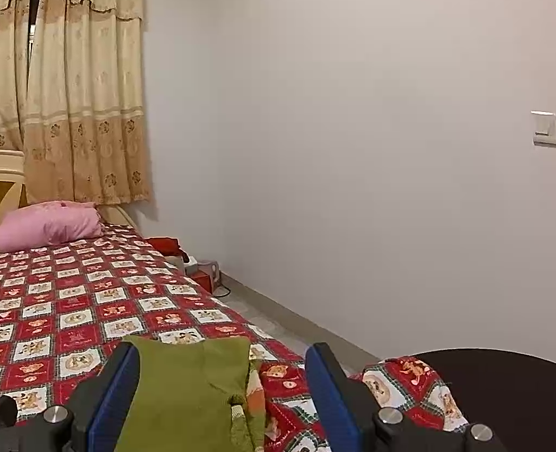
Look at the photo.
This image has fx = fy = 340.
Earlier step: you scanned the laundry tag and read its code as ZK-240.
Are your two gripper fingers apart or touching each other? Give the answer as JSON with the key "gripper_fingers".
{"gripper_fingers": "apart"}

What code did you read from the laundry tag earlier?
ZK-240

how far away is the green garment at (183, 419) from the camera in this shot
Round it. Tell me briefly.
Approximately 28 cm.

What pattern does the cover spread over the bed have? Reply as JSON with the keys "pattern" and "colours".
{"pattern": "checkered", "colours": ["red", "white"]}

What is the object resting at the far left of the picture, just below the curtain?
A pink pillow

